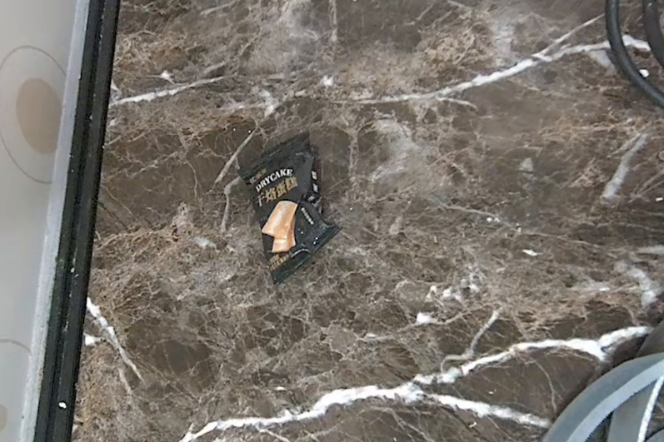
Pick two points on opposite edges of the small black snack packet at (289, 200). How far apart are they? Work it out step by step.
Real span ≈ 7.5 cm
Opposite edges: (273, 147), (308, 259)
Apparent span = √((308 − 273)² + (259 − 147)²) = 117 px
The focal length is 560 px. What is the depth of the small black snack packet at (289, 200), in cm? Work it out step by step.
Depth = focal length × real span ÷ apparent span = 560 × 7.5 ÷ 117 = 35.9 cm
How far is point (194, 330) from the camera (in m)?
0.364
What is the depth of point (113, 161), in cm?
41.6
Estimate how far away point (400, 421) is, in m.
0.317
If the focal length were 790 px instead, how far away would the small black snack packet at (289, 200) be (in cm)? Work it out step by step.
Depth = focal length × real span ÷ apparent span = 790 × 7.5 ÷ 117 = 50.6 cm
